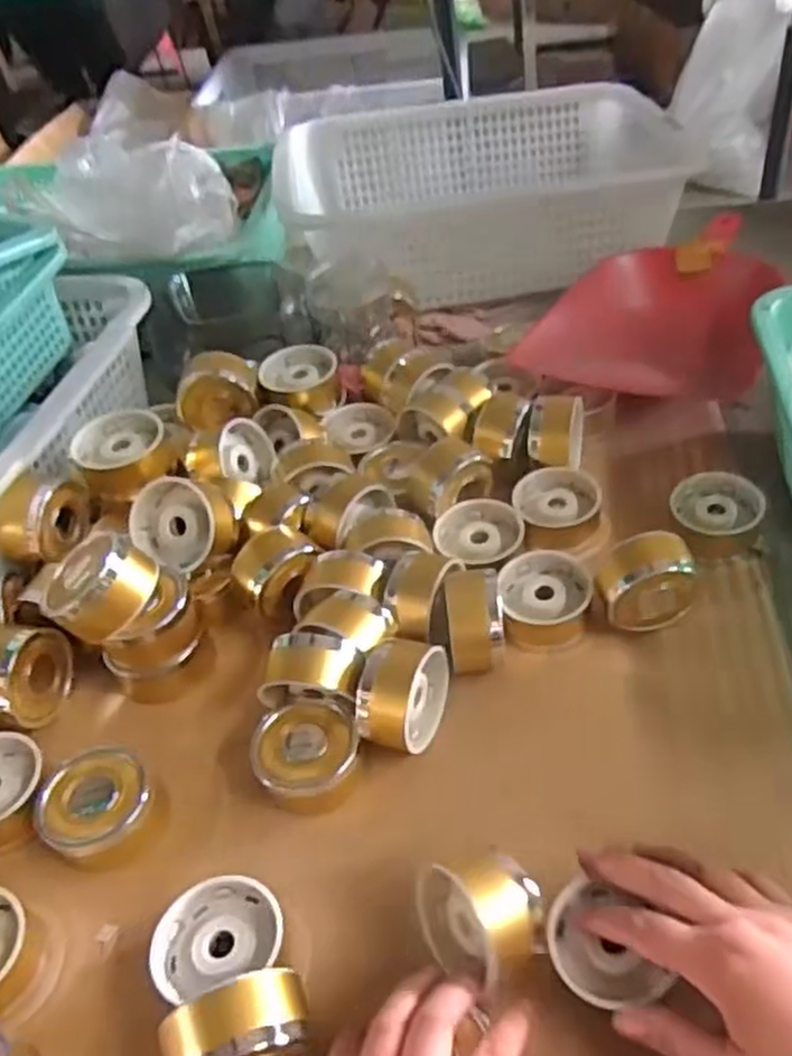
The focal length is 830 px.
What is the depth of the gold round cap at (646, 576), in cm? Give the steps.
Edge pixels: (647, 531), (647, 633)
True size ≈ 7.1 cm
Apparent size = 633 − 531 = 102 px
Depth = focal length × true size / apparent size = 830 × 7.1 / 102 = 57.8 cm
